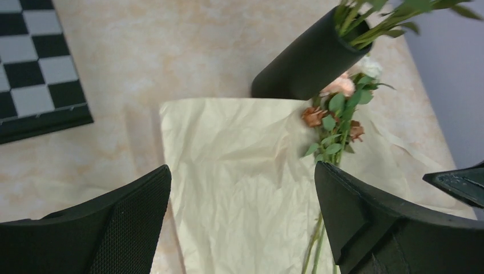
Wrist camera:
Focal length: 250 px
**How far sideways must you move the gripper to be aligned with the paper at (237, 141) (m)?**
Best guess: 0.013 meters left.

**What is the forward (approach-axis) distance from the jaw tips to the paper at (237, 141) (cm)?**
15.5 centimeters or so.

